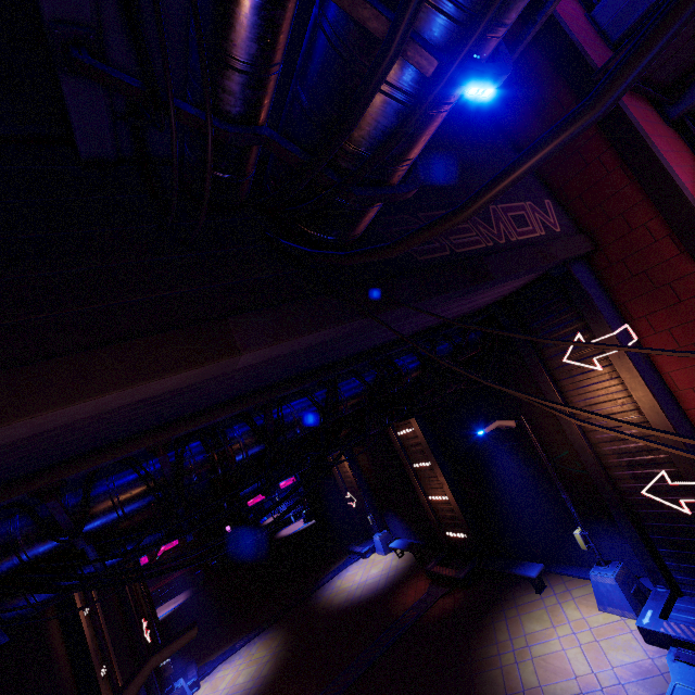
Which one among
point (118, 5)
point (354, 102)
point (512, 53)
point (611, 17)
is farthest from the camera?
point (611, 17)

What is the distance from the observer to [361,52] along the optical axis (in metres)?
3.10

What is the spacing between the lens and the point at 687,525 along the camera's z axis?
340 inches

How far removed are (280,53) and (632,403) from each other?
10550 millimetres

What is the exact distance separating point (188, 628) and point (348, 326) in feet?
18.5

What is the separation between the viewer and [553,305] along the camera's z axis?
977 centimetres

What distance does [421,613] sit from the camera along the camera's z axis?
13.6 meters

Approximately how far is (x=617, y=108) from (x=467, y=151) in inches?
130

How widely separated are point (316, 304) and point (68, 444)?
3.61m

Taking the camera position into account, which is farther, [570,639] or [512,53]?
[570,639]

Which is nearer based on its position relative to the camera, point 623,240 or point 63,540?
point 63,540

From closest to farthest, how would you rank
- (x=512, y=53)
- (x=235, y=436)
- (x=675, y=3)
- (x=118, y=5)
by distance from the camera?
(x=675, y=3) < (x=118, y=5) < (x=235, y=436) < (x=512, y=53)

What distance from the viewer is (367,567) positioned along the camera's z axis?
64.9ft

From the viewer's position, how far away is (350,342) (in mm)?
6363

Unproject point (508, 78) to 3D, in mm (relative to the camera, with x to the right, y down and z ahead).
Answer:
(4514, -7523, 9727)

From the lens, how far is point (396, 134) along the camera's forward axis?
294cm

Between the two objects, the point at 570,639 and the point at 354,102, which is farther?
the point at 570,639

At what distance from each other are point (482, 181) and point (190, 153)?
22.3 ft

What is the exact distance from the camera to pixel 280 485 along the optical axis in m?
51.2

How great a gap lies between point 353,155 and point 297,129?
0.76 metres

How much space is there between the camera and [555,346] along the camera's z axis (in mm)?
10039

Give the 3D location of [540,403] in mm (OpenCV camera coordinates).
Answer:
(1343, 390, 2422)

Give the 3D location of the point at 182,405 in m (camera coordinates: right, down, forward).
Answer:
(-2.44, 0.86, 5.16)
